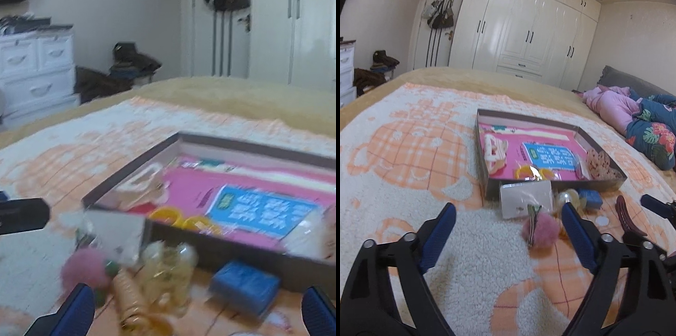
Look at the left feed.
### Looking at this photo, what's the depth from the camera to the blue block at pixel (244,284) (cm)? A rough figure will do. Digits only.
19

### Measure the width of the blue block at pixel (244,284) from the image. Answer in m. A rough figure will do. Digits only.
0.05

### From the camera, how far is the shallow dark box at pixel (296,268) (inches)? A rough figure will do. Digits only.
8

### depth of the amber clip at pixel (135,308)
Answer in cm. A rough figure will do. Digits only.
17

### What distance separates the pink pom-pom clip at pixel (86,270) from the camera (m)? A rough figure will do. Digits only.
0.18

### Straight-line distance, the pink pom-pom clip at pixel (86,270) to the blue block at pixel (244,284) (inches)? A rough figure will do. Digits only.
4

